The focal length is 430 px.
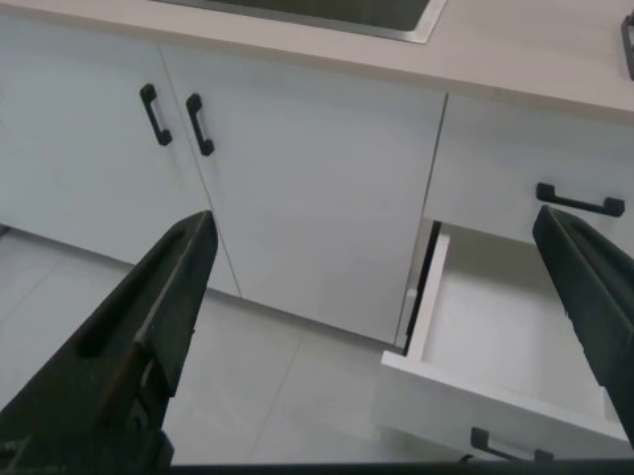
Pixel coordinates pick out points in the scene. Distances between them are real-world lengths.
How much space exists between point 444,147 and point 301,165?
223 millimetres

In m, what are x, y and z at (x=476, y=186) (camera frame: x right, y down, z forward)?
(0.220, -0.071, 0.591)

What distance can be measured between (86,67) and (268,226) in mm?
380

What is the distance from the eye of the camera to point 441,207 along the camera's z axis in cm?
64.3

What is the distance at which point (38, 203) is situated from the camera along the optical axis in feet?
3.545

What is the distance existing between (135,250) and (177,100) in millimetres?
537

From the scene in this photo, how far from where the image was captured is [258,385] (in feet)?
3.495

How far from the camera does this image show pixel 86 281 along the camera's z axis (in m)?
1.259

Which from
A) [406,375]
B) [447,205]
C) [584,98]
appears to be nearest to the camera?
[584,98]

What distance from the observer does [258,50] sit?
0.535 metres

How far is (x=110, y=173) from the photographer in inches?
34.57

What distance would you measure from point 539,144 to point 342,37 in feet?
0.899

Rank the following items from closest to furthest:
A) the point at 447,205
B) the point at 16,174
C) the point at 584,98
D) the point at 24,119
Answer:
the point at 584,98
the point at 447,205
the point at 24,119
the point at 16,174

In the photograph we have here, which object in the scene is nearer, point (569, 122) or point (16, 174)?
point (569, 122)

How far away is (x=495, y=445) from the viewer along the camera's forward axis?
0.567 meters

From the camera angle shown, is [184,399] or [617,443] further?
[184,399]

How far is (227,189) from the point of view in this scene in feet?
2.580

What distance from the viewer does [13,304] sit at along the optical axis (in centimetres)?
123.0

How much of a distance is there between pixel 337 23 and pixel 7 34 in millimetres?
520

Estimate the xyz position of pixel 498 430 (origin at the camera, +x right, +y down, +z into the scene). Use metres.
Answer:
(0.235, 0.251, 0.546)

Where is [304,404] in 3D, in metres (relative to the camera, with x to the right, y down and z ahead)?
(-0.030, 0.395, 1.032)

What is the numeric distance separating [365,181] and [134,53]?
37.4 centimetres

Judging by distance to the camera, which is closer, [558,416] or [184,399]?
[558,416]
